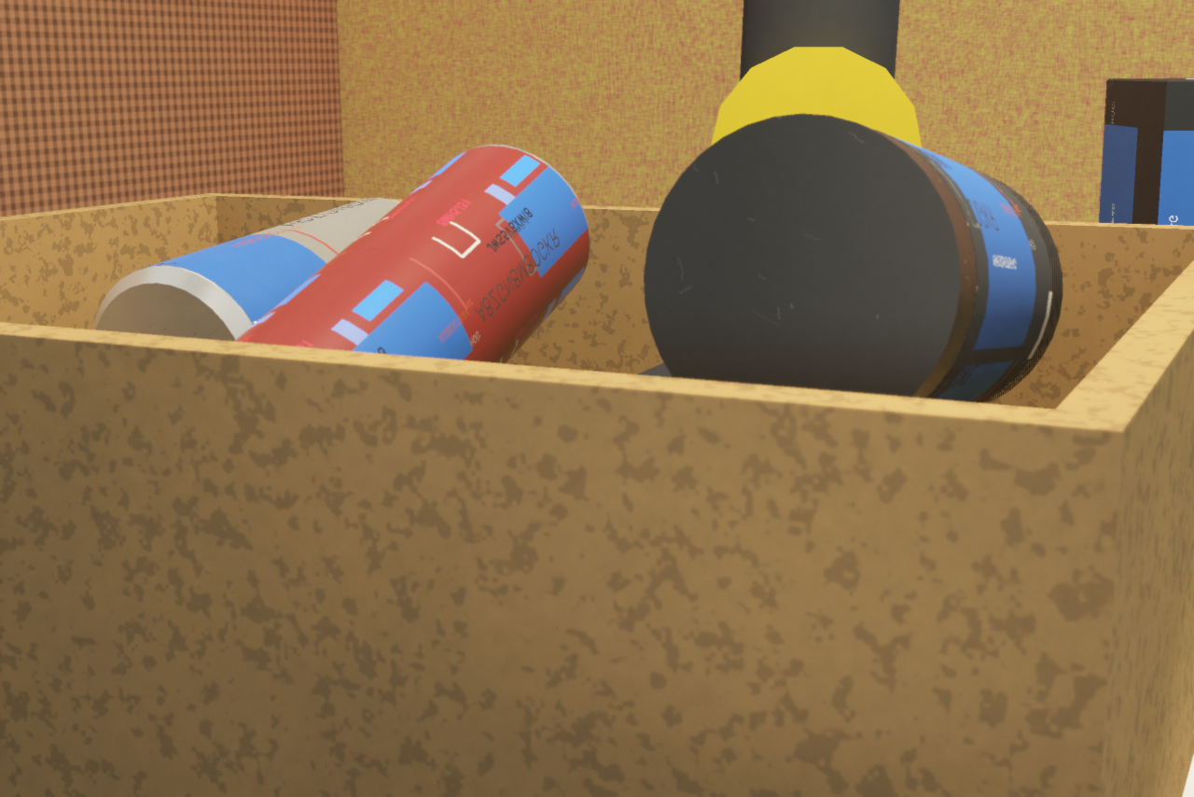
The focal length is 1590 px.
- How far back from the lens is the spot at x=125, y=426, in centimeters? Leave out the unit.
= 29.7
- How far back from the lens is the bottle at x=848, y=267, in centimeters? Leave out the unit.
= 31.6
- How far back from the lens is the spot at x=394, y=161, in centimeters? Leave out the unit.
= 422.1
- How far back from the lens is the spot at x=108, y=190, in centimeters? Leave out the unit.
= 346.7
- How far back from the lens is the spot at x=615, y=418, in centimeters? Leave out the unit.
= 25.2
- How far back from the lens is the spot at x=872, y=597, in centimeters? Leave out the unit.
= 23.9
